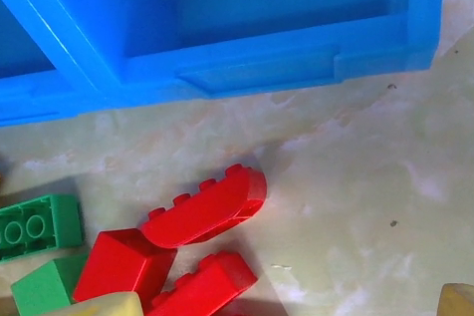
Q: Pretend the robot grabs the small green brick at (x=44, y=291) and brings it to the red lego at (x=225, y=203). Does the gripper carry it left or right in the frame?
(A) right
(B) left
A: (A) right
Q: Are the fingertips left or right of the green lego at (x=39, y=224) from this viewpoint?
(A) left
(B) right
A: (B) right
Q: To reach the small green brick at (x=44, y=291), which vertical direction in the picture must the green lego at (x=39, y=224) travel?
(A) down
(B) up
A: (A) down
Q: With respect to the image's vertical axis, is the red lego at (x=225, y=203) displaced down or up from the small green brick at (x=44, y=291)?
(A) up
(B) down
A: (A) up
